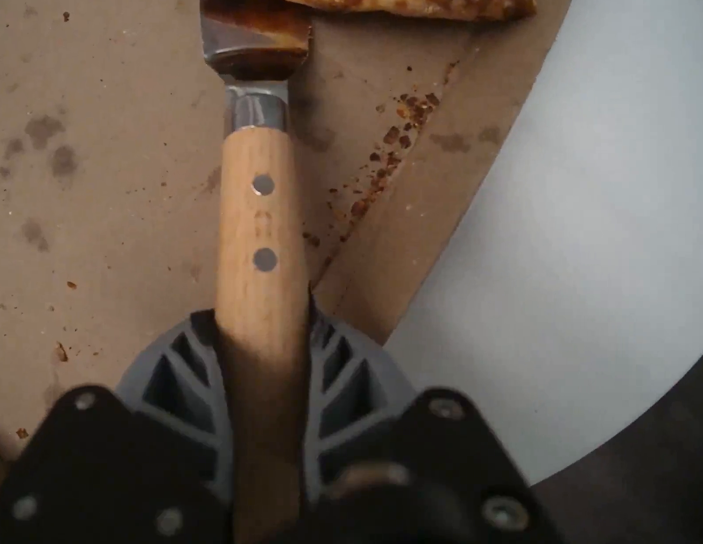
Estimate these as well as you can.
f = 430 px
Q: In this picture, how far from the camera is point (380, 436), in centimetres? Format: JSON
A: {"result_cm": 7.7}
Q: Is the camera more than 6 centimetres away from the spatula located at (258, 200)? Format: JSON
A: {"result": true}
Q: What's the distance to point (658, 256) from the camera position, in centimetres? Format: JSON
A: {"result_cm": 19.2}
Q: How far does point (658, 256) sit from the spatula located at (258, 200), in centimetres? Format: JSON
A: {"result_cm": 18.2}
